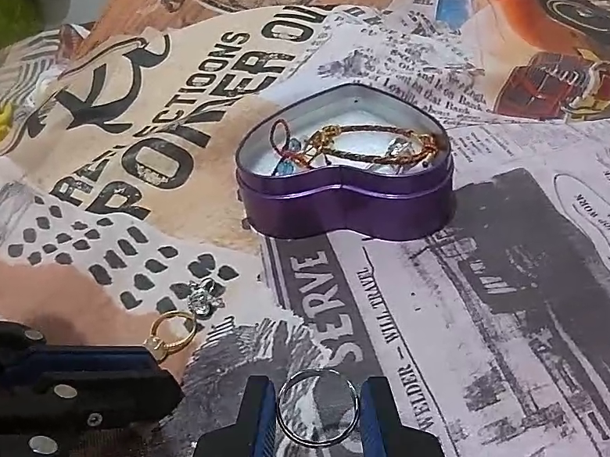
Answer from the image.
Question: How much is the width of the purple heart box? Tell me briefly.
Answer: 10.0 centimeters, roughly.

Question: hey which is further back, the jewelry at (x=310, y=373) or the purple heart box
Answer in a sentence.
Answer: The purple heart box is further away.

